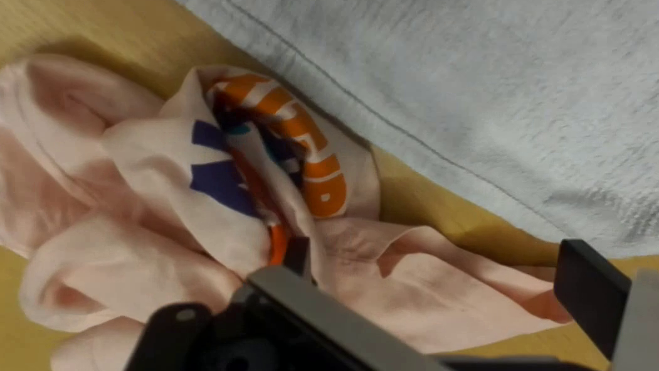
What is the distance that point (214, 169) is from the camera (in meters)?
0.185

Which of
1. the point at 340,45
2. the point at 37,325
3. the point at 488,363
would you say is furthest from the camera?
the point at 37,325

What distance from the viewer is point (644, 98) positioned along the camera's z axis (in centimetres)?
19.8

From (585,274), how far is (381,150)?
0.109 m

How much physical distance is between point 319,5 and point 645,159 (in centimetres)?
16.8

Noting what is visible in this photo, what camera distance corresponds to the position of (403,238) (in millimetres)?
239

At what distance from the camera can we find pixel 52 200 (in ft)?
0.734

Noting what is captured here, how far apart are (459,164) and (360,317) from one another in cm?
14.3

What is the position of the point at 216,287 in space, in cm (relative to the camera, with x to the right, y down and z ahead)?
(-5.0, 4.5, 20.4)

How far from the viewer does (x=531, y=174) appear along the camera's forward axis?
22.1 centimetres

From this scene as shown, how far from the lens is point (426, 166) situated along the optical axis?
22.4 centimetres

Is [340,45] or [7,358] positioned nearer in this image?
[340,45]

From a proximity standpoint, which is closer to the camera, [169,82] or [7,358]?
[169,82]

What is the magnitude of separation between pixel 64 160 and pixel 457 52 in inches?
6.90

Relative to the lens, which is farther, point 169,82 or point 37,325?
point 37,325

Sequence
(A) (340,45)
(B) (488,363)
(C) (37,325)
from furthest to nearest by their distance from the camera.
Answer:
(C) (37,325) > (A) (340,45) > (B) (488,363)

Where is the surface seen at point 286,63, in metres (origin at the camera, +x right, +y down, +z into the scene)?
(-0.019, -0.053, 0.202)

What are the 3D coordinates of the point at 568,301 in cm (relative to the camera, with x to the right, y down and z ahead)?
(8.0, 3.9, 15.1)

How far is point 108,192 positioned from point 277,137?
0.269ft

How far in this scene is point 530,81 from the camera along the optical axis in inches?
7.78

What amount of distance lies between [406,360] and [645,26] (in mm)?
179

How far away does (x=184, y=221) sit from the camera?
18.8 centimetres

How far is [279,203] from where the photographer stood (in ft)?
0.662
